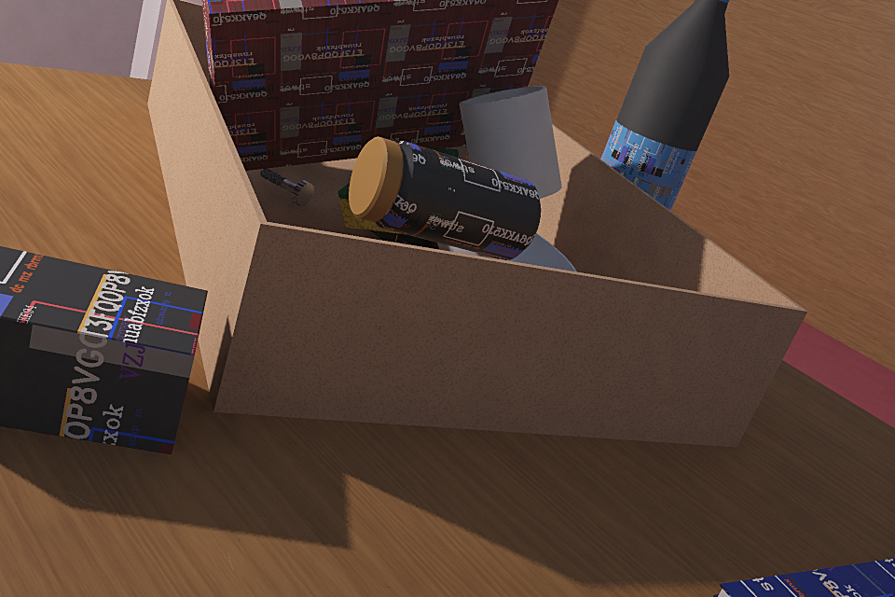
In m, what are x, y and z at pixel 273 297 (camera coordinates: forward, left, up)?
(0.502, 0.096, 0.001)

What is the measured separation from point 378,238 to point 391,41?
200mm

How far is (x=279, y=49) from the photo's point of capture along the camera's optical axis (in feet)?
2.278

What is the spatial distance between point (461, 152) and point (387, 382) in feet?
1.588

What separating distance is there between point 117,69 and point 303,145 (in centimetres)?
238.1

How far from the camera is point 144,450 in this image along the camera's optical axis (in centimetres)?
47.3

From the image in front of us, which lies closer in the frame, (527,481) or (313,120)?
(527,481)

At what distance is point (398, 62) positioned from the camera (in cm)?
74.3

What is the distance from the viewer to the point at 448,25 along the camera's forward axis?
71.9cm

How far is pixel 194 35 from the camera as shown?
39.07 inches

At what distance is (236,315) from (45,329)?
0.332ft

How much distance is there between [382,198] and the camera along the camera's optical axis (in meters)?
0.588

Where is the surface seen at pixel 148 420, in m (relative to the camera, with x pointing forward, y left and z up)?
(0.465, 0.153, -0.062)

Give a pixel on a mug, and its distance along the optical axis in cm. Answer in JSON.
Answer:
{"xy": [514, 135], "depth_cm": 74.0}

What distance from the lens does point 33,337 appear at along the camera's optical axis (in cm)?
43.6

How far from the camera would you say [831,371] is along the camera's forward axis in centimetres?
292.6

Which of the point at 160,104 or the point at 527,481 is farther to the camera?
the point at 160,104

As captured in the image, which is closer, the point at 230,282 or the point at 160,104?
the point at 230,282
